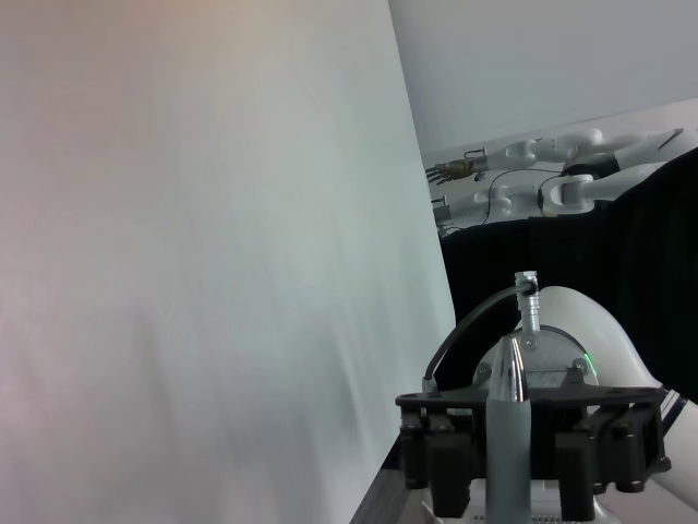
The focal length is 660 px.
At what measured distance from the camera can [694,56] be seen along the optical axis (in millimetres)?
658

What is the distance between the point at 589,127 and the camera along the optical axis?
2.235 meters

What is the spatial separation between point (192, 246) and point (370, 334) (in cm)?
23.0

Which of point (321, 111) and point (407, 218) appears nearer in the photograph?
point (321, 111)

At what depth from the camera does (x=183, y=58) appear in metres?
0.368

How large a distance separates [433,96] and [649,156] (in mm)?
1374

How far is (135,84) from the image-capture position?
13.01 inches

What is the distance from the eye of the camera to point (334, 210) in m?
0.518

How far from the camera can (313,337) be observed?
46.1cm

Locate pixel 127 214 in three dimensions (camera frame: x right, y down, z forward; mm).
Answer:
(-101, -23, 313)

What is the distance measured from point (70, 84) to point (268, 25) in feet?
0.656

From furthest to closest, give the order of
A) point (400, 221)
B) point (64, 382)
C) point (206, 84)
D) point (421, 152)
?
point (421, 152)
point (400, 221)
point (206, 84)
point (64, 382)

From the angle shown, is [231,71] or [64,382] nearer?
[64,382]

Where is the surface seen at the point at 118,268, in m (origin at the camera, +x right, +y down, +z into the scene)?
(-0.102, 0.002, 0.304)

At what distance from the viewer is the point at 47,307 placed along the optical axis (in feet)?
0.877

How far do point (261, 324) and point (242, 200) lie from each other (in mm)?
77

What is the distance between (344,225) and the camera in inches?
20.90
